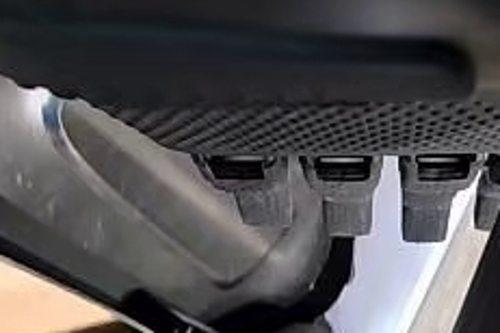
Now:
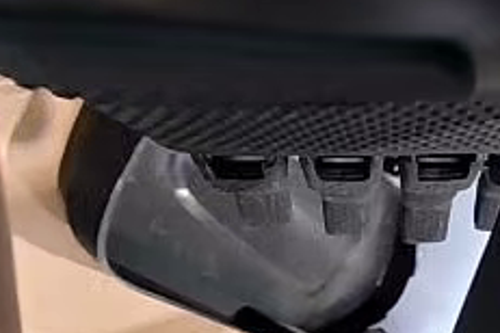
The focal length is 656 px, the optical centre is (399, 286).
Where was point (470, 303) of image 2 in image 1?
on the gripper
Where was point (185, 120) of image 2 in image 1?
on the gripper
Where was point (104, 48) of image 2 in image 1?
on the gripper
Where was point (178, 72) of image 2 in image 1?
on the gripper
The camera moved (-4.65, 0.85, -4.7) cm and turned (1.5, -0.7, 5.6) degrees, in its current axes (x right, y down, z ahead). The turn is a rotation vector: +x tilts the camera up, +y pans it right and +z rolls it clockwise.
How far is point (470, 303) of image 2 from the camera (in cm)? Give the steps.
Match in image 1: it moves with the camera, so can't triangulate
Depth by eye ~ 7.4 cm
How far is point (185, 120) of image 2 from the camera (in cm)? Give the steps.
Match in image 1: it moves with the camera, so can't triangulate
Depth by eye ~ 8.5 cm
